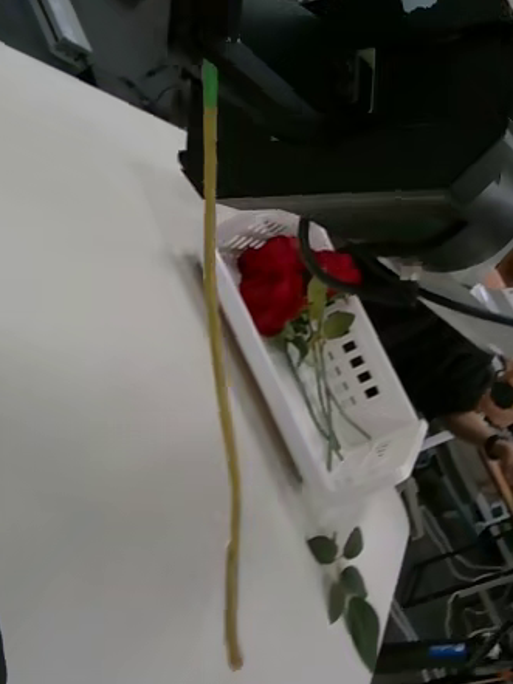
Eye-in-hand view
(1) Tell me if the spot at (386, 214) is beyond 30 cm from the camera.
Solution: nope
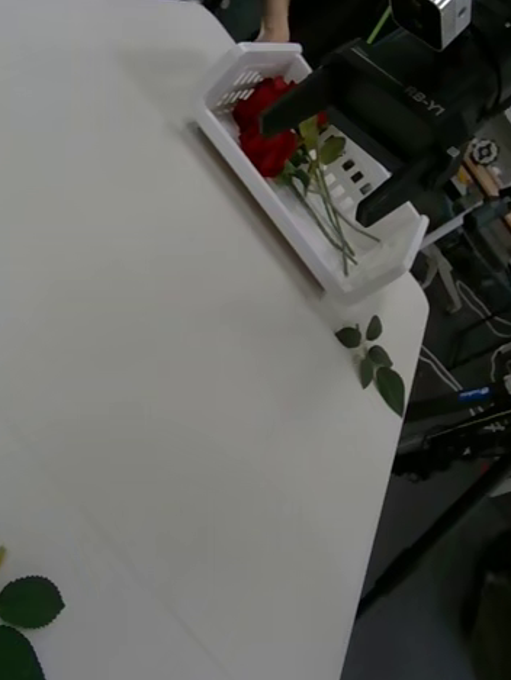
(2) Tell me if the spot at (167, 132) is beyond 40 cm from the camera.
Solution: yep
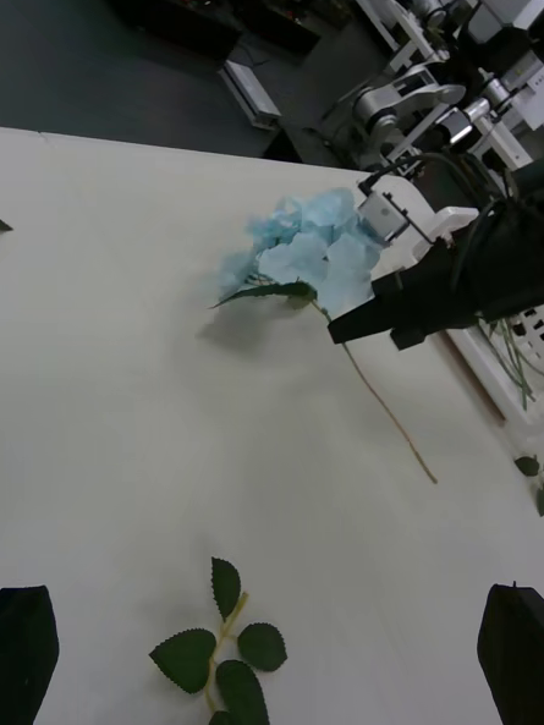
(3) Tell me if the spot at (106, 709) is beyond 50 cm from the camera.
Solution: nope
